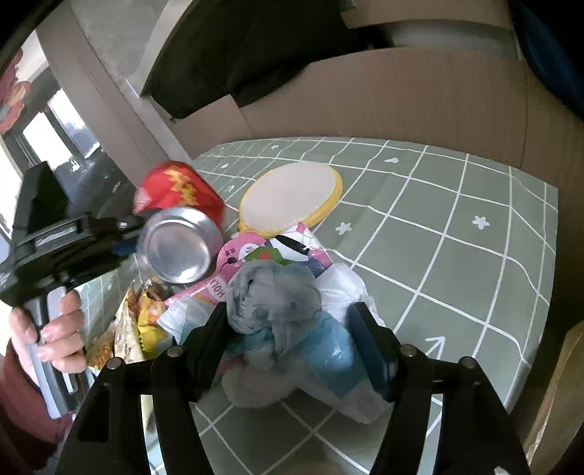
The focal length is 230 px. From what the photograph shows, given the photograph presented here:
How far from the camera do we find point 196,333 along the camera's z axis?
86 millimetres

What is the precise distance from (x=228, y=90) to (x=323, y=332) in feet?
1.34

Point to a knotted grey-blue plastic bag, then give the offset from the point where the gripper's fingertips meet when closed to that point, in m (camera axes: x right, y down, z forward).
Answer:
(274, 303), offset (-0.008, -0.011, -0.032)

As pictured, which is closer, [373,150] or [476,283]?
[476,283]

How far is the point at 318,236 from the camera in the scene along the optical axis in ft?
0.57

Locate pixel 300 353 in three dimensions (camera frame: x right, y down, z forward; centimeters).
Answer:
(0.5, 4.8, 9.3)

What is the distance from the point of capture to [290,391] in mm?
103

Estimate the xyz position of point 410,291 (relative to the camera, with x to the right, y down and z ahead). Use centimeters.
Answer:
(7.1, 2.7, 11.8)

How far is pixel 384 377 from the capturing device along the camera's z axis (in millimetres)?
63

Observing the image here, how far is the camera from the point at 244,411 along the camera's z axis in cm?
10.7

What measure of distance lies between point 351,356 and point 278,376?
38 millimetres

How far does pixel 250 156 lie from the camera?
13.41 inches

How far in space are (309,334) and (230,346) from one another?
0.04m

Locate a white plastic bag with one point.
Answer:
(347, 289)

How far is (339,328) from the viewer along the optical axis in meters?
0.10

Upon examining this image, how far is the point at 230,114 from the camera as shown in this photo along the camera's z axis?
0.39 m

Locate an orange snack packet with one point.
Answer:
(142, 314)

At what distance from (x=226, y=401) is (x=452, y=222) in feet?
0.65

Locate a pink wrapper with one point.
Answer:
(234,263)

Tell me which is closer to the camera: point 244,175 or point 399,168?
point 399,168

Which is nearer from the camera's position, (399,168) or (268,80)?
(399,168)
